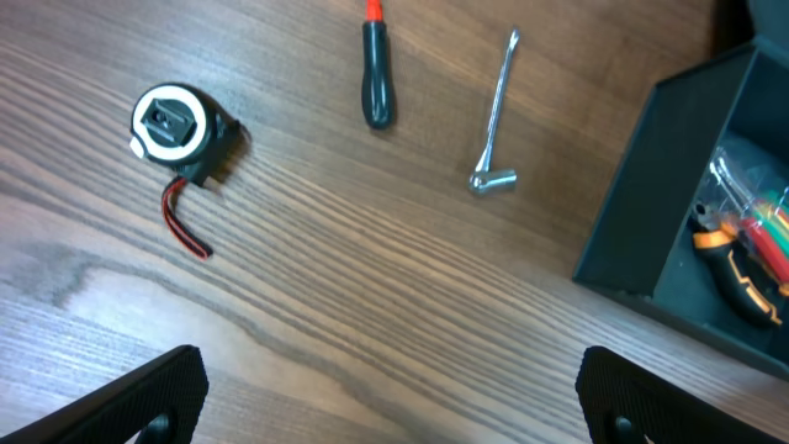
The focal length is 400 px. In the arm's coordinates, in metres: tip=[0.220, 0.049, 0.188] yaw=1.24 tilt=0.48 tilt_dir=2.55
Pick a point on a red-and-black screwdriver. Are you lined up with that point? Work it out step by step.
Red-and-black screwdriver: pixel (376, 84)
Spot straight below the gripper: (356, 268)
Gap right in the image ≈ 0.011 m
Gap up in the image ≈ 0.131 m
Image right, in the arm's axes = (cos(yaw), sin(yaw)) = (cos(1.24), sin(1.24)) = (0.325, 0.946)
Image up, in the arm's axes = (-sin(yaw), cos(yaw)) = (-0.946, 0.325)
Move = gap right × image right + gap up × image up = 0.011 × (0.325, 0.946) + 0.131 × (-0.946, 0.325) = (-0.120, 0.053) m
Goal = tip + move = (0.220, 0.049) + (-0.120, 0.053) = (0.100, 0.102) m
Length of the move = √((-0.120)² + 0.053²) = 0.131 m
Lined up (within 0.02 m)? 0.131 ≥ 0.02, so no
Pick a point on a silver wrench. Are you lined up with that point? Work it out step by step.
Silver wrench: pixel (488, 180)
Spot straight below the gripper: (356, 268)
Gap right in the image ≈ 0.096 m
Gap up in the image ≈ 0.067 m
Image right, in the arm's axes = (cos(yaw), sin(yaw)) = (cos(1.24), sin(1.24)) = (0.325, 0.946)
Image up, in the arm's axes = (-sin(yaw), cos(yaw)) = (-0.946, 0.325)
Move = gap right × image right + gap up × image up = 0.096 × (0.325, 0.946) + 0.067 × (-0.946, 0.325) = (-0.032, 0.113) m
Goal = tip + move = (0.220, 0.049) + (-0.032, 0.113) = (0.188, 0.162) m
Length of the move = √((-0.032)² + 0.113²) = 0.117 m
Lined up (within 0.02 m)? 0.117 ≥ 0.02, so no
